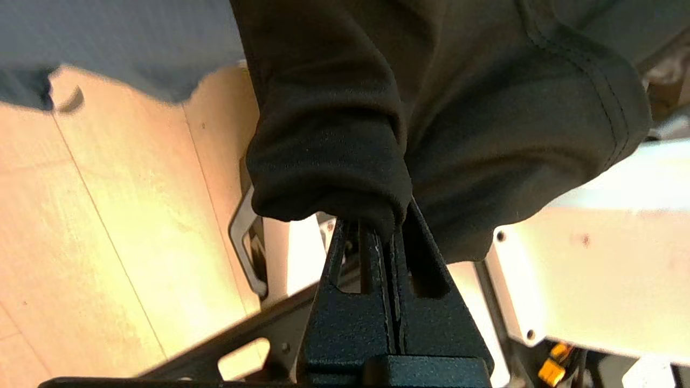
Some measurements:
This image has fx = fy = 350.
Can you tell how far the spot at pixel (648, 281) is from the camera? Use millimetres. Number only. 222
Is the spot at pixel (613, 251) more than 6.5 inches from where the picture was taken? yes
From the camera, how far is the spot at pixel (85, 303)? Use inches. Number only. 28.1
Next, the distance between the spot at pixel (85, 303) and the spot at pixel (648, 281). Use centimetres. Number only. 89.4
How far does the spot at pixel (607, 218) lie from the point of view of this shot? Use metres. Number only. 0.229
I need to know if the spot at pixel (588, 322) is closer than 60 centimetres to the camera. yes
